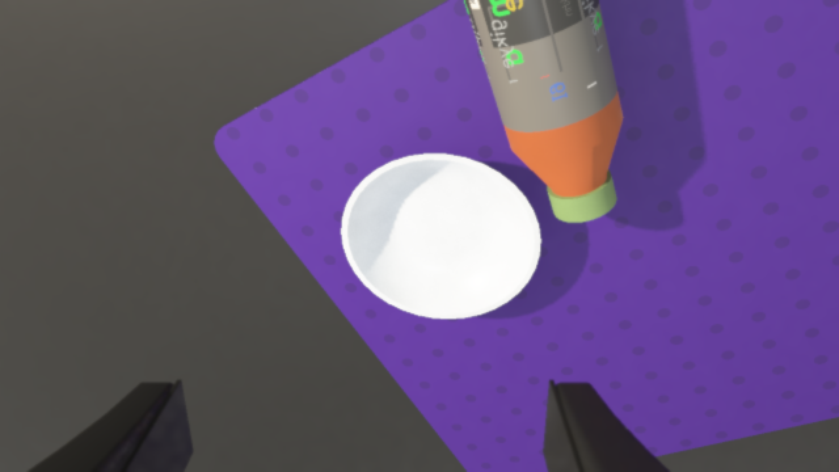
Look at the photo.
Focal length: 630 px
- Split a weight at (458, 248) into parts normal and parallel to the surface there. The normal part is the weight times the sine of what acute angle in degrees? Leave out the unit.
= 90
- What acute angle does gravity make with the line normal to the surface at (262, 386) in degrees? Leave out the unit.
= 0
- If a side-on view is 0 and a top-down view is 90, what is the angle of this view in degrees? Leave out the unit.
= 55
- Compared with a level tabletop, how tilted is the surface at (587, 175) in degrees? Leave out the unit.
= 31
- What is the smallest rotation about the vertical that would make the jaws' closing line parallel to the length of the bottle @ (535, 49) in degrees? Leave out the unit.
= 70
